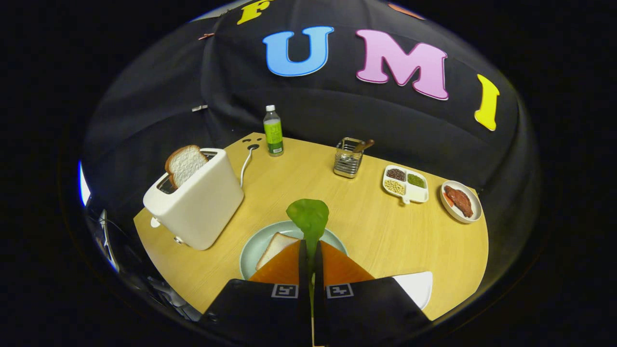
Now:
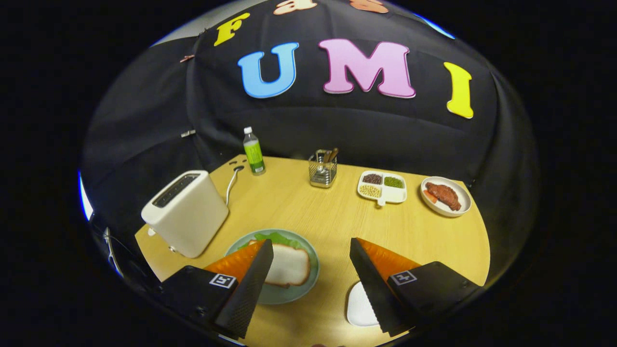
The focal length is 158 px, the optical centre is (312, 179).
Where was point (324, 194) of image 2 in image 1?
[348, 185]
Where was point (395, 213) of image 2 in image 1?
[417, 213]
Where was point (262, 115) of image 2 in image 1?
[284, 94]
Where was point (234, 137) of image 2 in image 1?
[250, 114]
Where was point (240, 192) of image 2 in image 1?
[256, 173]
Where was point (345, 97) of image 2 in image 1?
[377, 88]
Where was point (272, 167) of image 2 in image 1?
[291, 149]
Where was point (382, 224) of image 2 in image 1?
[405, 222]
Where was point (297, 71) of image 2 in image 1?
[329, 54]
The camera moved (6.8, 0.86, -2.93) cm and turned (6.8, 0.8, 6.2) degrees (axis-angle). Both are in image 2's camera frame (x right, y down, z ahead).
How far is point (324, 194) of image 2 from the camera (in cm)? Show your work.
In image 1: (348, 185)
Lens distortion: small
Corrected for the turn = (348, 185) rotated by (-6.8, -0.8, -6.2) degrees = (348, 200)
Shift in x = 348 − 324 = 24 px
Pixels from centre = 348 − 312 = 36 px
Depth = (focal length × move right − pixels from centre × move ahead) / shift = (158 × 6.8 − 36 × (-2.93)) / 24 = (1074.4 − (-105.48)) / 24 = 1179.88 / 24 = 49.2 cm
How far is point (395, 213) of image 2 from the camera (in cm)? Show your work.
In image 1: (417, 213)
Lens distortion: too large to triangulate
Estimated depth ≈ 38.1 cm
